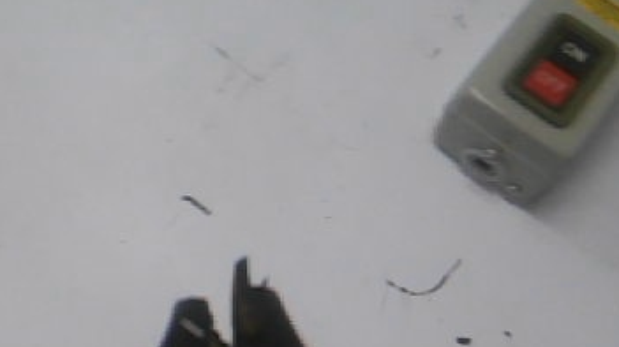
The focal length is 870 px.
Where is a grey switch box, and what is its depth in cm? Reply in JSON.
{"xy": [554, 74], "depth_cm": 37.4}
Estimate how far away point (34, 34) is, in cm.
42.5
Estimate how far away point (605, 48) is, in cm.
38.2
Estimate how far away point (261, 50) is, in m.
0.432
